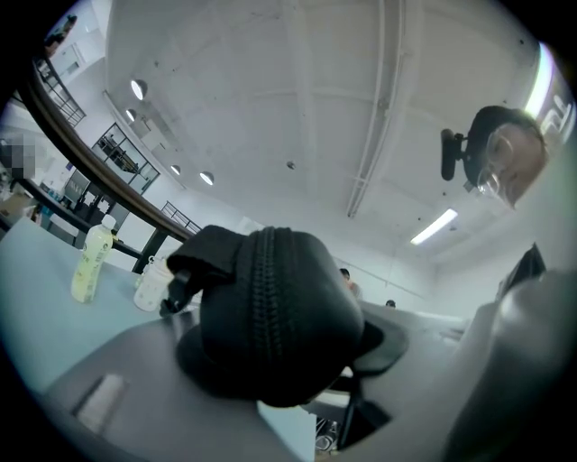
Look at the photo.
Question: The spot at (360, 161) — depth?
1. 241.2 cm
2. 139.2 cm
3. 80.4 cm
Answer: 1

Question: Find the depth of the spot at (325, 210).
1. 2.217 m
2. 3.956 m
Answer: 2

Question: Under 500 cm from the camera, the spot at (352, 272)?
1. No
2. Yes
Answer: 2

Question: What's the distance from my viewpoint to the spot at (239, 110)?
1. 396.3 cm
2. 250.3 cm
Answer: 2

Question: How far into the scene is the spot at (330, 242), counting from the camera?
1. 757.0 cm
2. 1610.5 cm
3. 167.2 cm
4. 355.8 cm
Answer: 4

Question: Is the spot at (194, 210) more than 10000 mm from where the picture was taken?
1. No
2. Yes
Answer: 1

